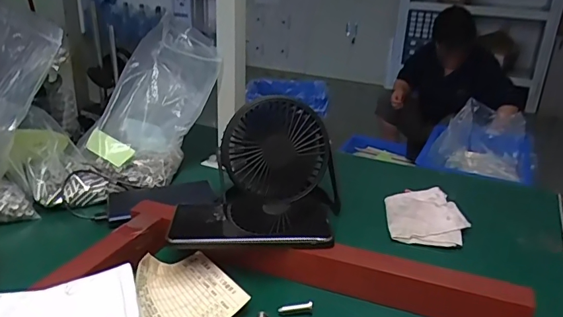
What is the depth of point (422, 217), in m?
0.546
